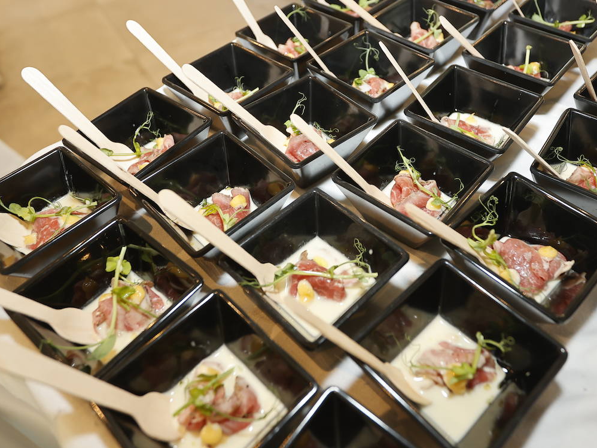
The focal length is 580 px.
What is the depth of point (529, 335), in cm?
24.4
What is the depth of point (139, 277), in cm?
30.1
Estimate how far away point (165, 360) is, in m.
0.253
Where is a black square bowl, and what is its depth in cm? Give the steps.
Pixel: (470, 322)
Edges: (411, 285), (523, 417)
Size in pixels = √((523 - 411)² + (417 - 285)²) = 173 px
Physical size ≈ 7.5 cm
Depth = focal length · physical size / size in pixels = 580 · 7.5 / 173 = 25.1 cm
